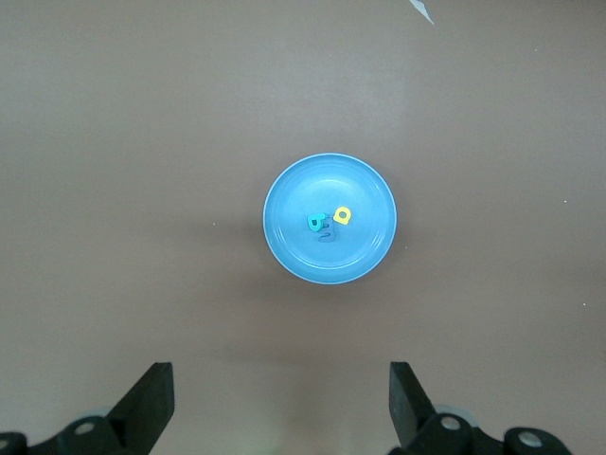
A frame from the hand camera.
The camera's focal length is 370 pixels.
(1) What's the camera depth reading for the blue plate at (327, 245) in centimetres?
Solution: Roughly 56.8 cm from the viewpoint.
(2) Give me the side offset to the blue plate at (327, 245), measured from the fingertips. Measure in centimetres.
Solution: Estimate: 4.2 cm right.
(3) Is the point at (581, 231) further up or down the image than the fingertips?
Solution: In the image, the point at (581, 231) appears further up.
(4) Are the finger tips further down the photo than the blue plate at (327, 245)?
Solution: Yes.
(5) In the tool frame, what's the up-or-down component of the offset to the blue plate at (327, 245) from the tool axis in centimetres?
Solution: I'd say 0.5 cm up.
